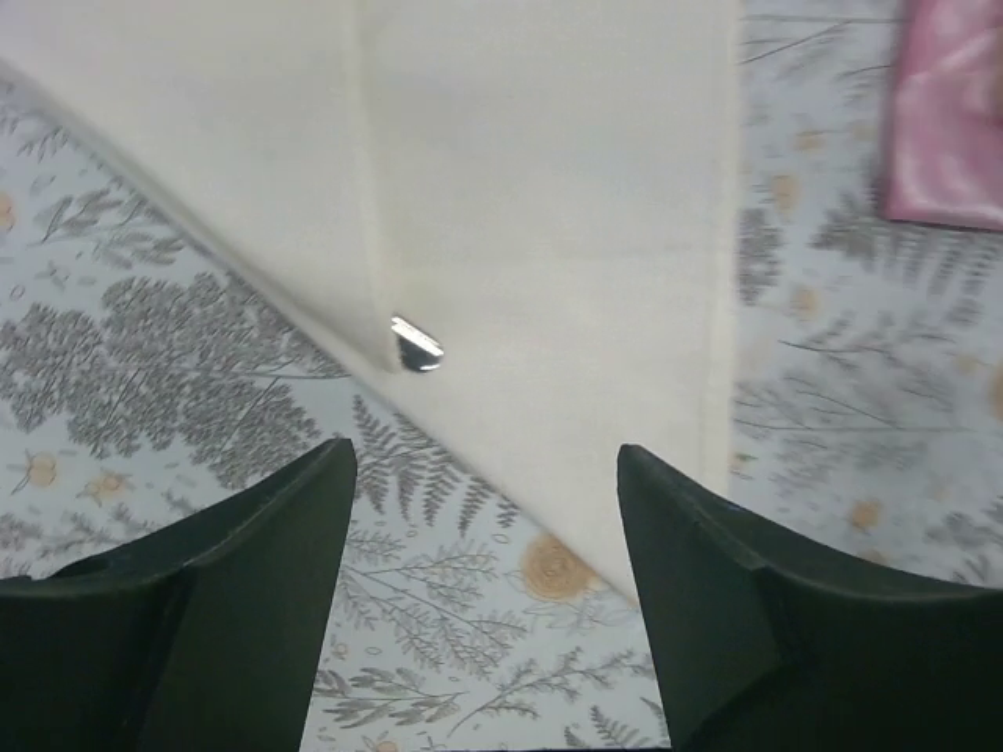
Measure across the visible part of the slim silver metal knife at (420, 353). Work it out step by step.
Actual size ~ 2.5 cm
Endpoints: (396, 336), (438, 366)
Apparent size = sqrt((438 - 396)**2 + (366 - 336)**2) = 52 px
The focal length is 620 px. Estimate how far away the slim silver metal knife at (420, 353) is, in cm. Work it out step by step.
Distance from the camera = focal length * actual size / apparent size = 620 * 2.5 / 52 = 29.8 cm
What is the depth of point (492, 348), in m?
0.30
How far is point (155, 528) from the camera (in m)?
0.29
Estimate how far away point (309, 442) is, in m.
0.30
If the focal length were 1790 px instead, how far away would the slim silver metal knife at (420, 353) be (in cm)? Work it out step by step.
Distance from the camera = focal length * actual size / apparent size = 1790 * 2.5 / 52 = 86.1 cm
